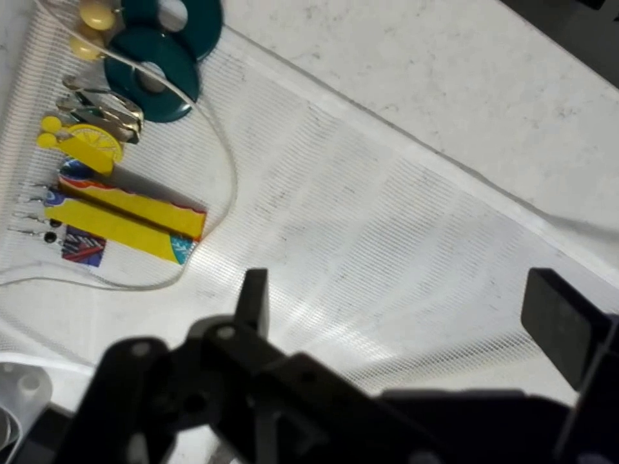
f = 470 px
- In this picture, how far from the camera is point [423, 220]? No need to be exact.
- 315 millimetres
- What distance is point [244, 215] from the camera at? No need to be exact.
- 325 millimetres
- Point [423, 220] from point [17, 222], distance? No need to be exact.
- 283 millimetres
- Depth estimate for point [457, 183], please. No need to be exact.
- 301 millimetres
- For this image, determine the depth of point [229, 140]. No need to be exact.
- 301 millimetres
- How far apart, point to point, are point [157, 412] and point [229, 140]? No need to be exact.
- 225 millimetres
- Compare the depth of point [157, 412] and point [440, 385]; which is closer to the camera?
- Point [157, 412]
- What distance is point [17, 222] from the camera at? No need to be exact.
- 333 millimetres
